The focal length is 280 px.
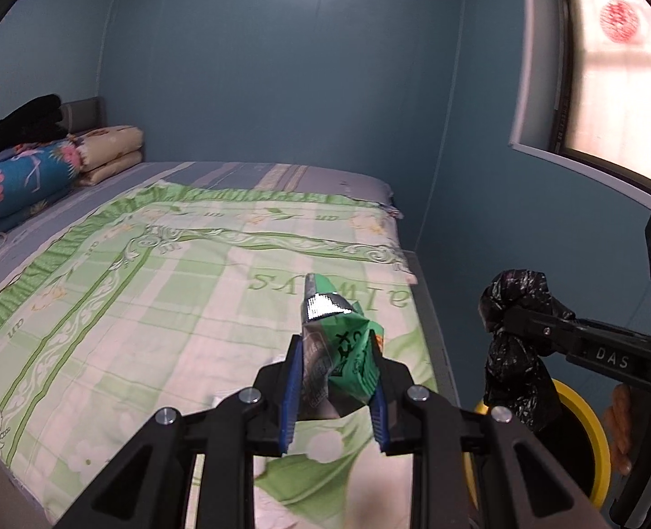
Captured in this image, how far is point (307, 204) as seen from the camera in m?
0.908

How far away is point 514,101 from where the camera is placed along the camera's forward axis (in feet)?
2.278

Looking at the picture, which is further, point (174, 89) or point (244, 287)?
point (174, 89)

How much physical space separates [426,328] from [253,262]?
0.902 meters

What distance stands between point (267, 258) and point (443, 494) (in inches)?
24.59

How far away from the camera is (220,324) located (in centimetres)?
45.8

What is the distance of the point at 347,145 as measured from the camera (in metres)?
1.579

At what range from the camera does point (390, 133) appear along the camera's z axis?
1.509 meters

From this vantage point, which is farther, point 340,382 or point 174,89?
point 174,89

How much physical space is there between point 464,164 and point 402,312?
985 mm

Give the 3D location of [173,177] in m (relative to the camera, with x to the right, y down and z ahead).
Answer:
(-0.831, -0.480, 1.310)

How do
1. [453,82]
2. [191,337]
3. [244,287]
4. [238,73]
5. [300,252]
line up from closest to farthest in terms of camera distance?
[191,337] → [244,287] → [300,252] → [453,82] → [238,73]

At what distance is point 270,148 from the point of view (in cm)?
163.7

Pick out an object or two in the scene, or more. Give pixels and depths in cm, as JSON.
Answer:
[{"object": "wrapper", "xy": [343, 355], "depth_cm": 10.8}, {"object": "bed", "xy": [105, 291], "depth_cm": 47.9}]

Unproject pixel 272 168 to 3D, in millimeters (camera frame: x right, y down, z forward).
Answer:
(-304, -550, 1521)

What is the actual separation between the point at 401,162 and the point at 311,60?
0.846 meters

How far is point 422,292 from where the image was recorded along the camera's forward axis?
56.83 inches

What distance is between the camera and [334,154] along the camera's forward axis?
5.306 ft
